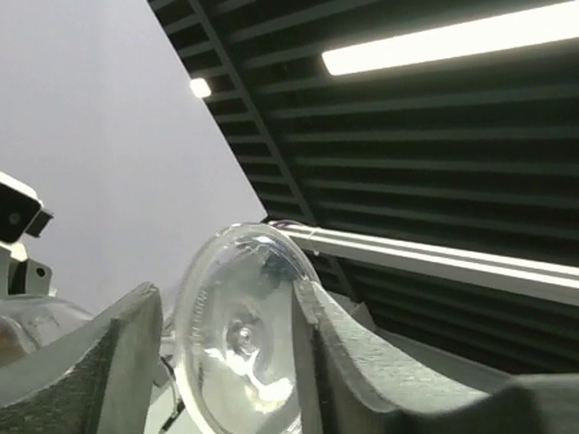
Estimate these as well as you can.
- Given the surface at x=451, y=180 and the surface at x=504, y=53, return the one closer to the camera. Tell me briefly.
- The surface at x=504, y=53 is closer.
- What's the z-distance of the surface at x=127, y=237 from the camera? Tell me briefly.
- Close to 2.7 feet.
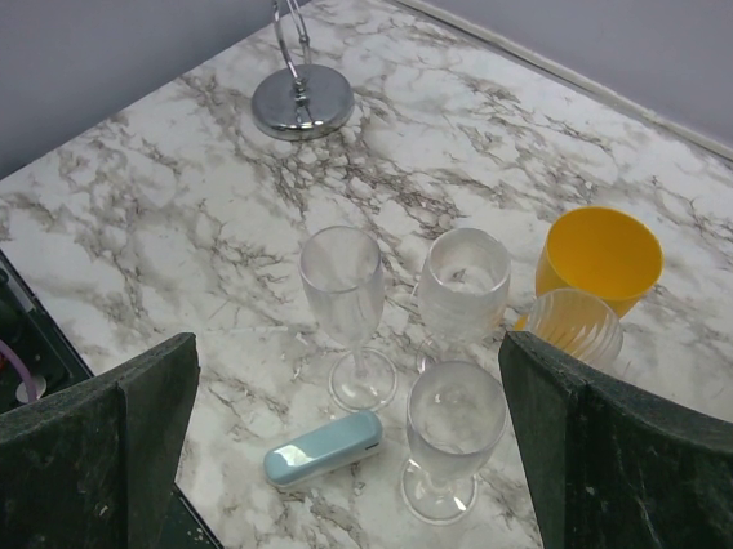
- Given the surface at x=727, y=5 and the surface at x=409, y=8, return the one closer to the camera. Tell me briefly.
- The surface at x=727, y=5 is closer.
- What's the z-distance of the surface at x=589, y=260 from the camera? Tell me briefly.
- Close to 1.3 feet.
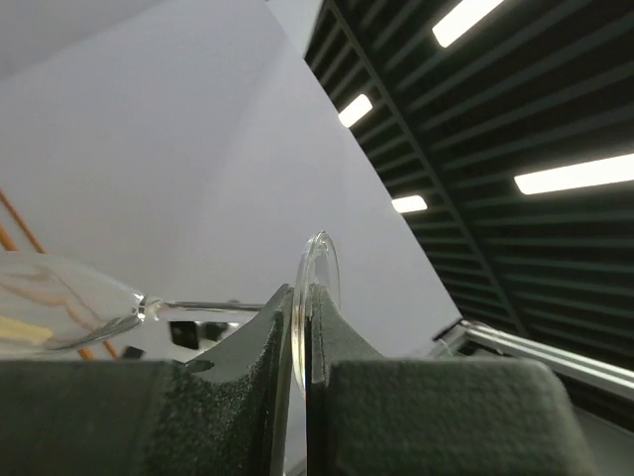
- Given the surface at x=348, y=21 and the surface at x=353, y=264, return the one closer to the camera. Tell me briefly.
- The surface at x=353, y=264 is closer.
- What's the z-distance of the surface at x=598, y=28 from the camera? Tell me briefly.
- Close to 4.3 feet.
